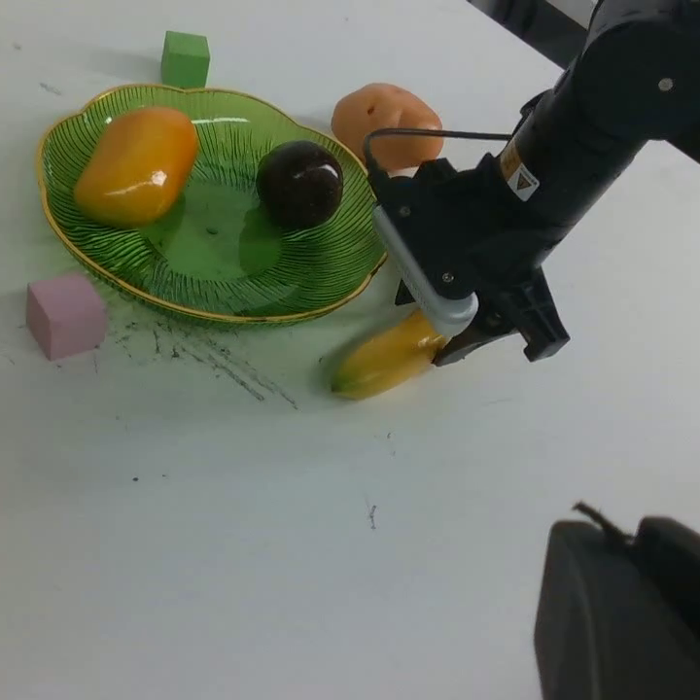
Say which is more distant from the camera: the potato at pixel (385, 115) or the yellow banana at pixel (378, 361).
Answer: The potato.
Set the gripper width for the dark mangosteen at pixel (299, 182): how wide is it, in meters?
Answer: 0.061 meters.
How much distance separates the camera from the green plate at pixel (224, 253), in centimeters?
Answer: 61.1 centimeters.
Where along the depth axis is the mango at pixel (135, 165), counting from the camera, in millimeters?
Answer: 579 millimeters.
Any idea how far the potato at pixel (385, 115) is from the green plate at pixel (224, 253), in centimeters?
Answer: 19.0 centimeters.
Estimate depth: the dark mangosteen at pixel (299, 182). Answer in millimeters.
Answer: 605 millimeters.
